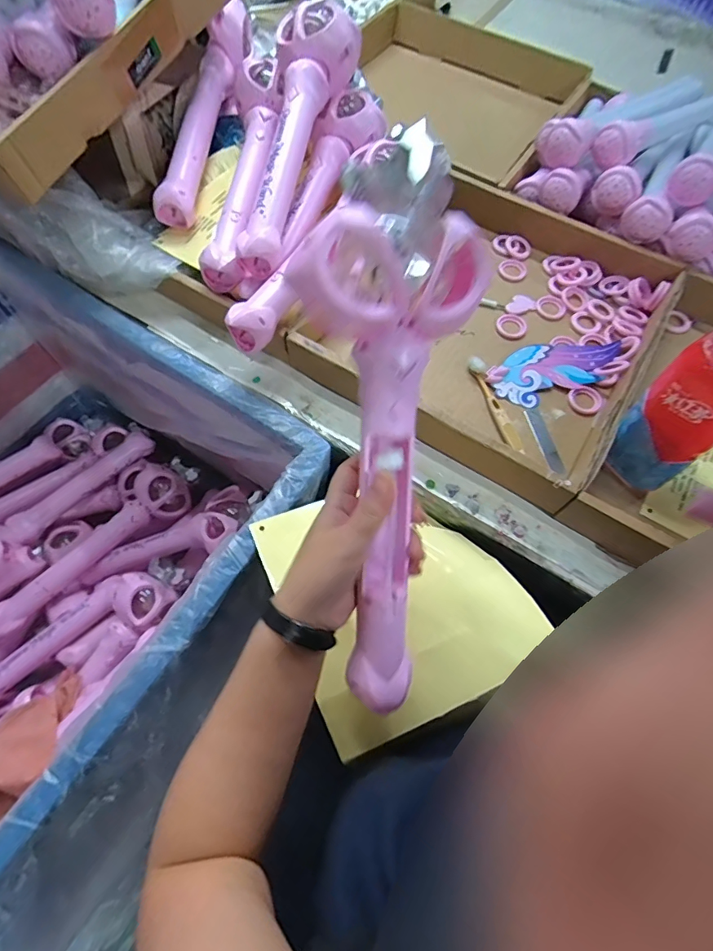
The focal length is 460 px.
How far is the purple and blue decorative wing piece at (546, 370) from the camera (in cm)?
55.8
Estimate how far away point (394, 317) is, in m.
0.28
